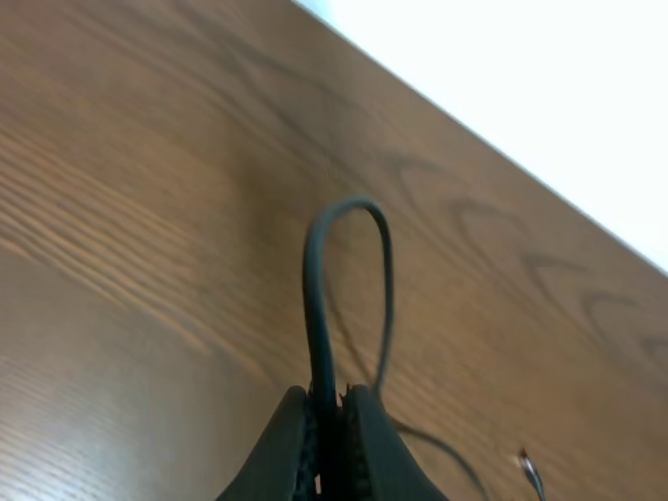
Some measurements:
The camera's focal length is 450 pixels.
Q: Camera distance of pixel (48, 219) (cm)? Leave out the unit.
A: 35.0
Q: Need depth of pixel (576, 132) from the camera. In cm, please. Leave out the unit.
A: 46.2
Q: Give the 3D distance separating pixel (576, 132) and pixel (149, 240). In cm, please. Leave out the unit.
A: 42.6
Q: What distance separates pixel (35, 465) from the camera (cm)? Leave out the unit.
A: 31.6
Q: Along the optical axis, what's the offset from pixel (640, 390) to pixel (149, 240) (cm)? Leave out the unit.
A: -16.5
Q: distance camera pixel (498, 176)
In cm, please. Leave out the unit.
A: 52.3
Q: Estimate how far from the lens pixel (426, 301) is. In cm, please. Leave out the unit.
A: 45.8
